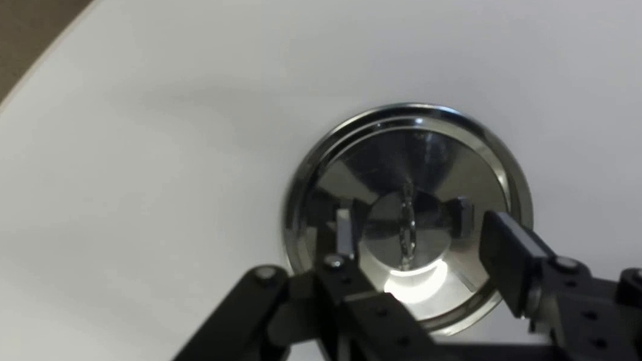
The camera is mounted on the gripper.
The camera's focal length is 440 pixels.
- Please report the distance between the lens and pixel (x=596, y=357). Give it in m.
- It's 0.081 m away.
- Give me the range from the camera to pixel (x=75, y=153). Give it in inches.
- That's 7.3 in.
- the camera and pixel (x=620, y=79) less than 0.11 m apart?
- No
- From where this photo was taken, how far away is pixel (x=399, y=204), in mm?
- Roughly 178 mm.
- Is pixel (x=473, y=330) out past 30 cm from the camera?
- No
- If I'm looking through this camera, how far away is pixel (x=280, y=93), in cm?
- Somewhere near 17.8 cm.
